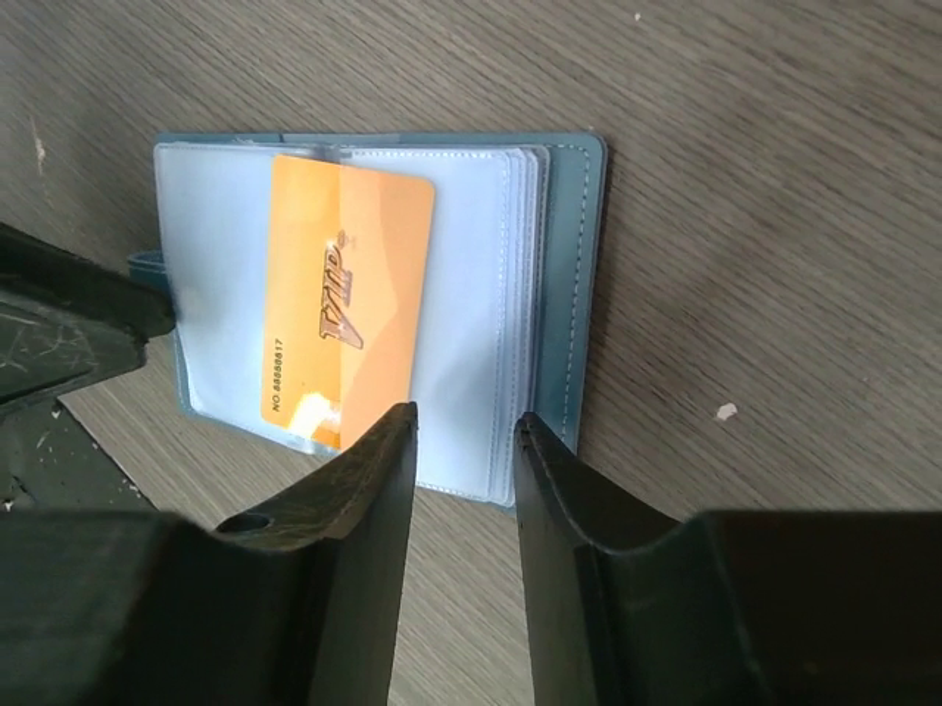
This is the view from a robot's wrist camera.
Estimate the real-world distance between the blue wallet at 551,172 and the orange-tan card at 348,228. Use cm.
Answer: 5.8 centimetres
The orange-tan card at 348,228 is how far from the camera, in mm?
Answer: 160 millimetres
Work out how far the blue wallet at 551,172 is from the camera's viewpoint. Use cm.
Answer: 13.9 centimetres
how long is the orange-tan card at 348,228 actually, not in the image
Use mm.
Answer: 84 millimetres
